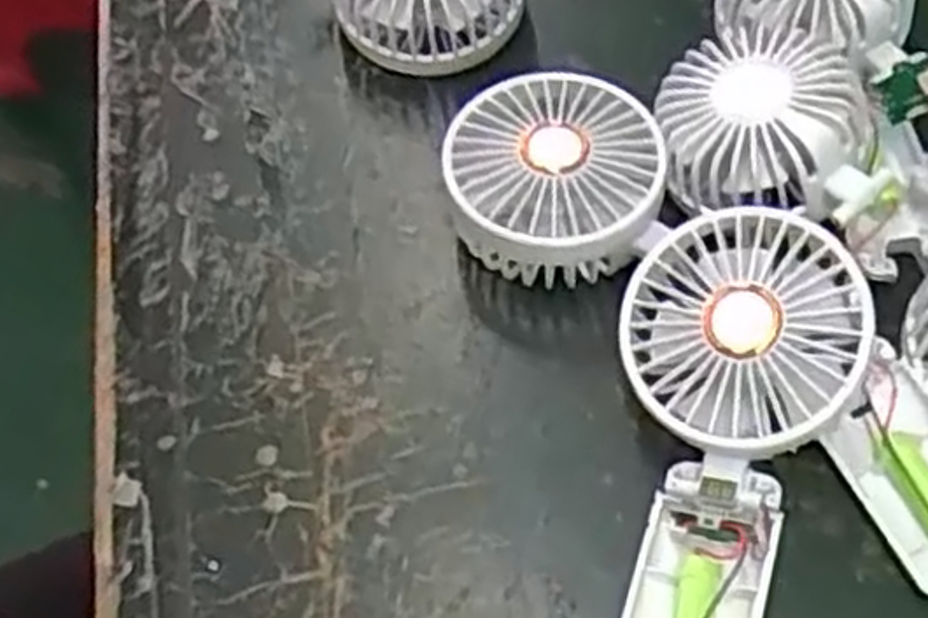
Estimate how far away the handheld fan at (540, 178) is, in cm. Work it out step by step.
Edges: (442, 178), (667, 178)
True size ≈ 9.1 cm
Size in pixels = 667 − 442 = 225 px
Focal length ≈ 1170 px
Depth = focal length × true size / size in pixels = 1170 × 9.1 / 225 = 47.3 cm
